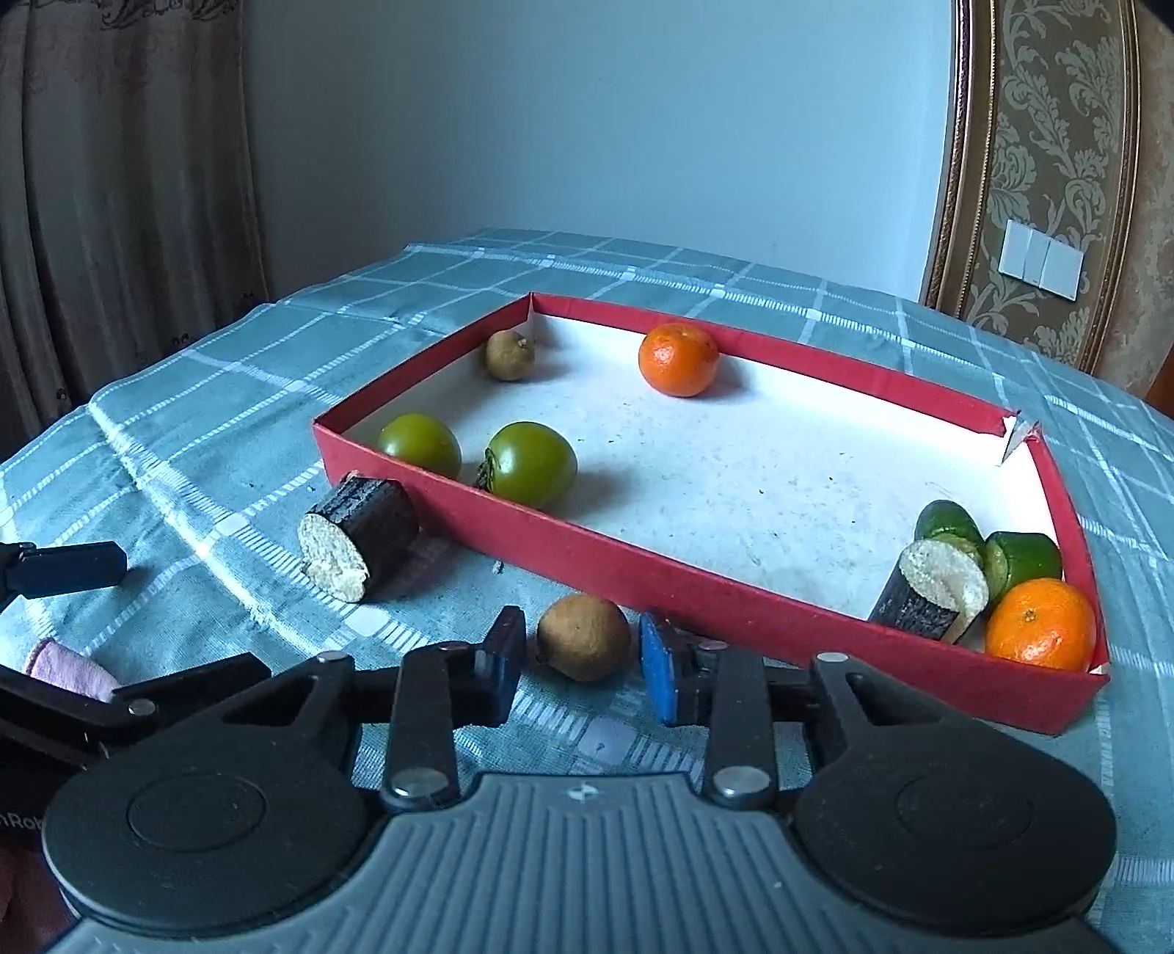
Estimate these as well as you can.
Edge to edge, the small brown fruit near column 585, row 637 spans 2.8 cm.
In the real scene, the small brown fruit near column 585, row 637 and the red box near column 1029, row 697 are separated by 14.5 cm, point to point.
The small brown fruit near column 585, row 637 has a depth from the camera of 14.8 cm.
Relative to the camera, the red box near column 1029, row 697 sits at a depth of 12.1 cm.
